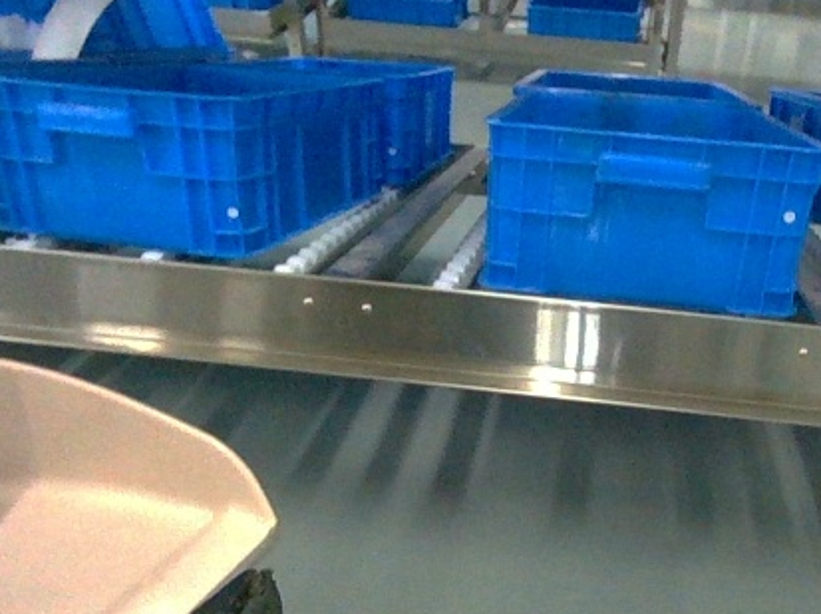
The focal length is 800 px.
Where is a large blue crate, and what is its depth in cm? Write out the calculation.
Location: (662, 201)
Edges: (489, 184), (806, 214)
Size in the image = sqrt((806 - 489)**2 + (214 - 184)**2) = 318 px
Real size ~ 29.1 cm
Distance from the camera = focal length * real size / size in the image = 800 * 29.1 / 318 = 73.2 cm
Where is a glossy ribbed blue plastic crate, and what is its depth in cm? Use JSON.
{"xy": [203, 161], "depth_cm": 79.5}
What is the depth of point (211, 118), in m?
0.774
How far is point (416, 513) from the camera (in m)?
1.082
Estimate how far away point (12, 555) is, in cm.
27.5
